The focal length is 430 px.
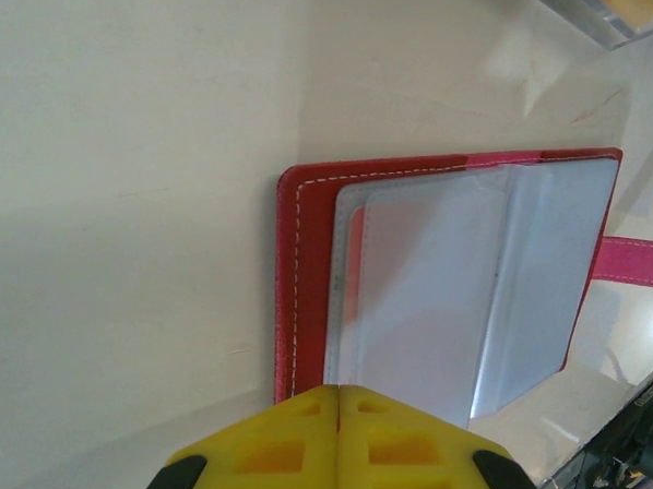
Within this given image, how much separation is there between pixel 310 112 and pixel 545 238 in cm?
10.3

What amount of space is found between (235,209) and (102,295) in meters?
0.028

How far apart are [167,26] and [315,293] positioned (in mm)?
56

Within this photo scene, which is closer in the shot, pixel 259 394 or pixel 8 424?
pixel 8 424

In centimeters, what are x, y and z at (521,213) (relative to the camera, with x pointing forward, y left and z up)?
(13.4, -6.1, 1.0)

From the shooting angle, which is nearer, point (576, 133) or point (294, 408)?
point (294, 408)

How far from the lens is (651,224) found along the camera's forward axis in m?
0.239

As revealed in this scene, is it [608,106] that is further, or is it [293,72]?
[608,106]

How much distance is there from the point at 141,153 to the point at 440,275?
0.081 metres

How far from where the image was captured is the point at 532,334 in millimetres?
166

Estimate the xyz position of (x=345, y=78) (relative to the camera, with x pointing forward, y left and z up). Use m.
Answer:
(0.089, -0.004, 0.035)

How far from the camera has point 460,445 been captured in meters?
0.065

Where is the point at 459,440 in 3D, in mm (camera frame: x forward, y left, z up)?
(67, -21, -31)

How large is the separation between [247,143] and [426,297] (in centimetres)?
6.4

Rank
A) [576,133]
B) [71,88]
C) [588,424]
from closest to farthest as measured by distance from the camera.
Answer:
1. [71,88]
2. [576,133]
3. [588,424]

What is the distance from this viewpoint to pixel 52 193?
65 millimetres

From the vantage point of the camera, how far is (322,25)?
83 mm

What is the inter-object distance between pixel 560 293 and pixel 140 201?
16.1cm

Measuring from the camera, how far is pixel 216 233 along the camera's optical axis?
8.2 cm

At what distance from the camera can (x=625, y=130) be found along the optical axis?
18.0 cm

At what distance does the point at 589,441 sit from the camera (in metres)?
0.305

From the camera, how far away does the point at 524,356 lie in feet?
0.554

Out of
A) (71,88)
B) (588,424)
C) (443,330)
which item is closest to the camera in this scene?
(71,88)
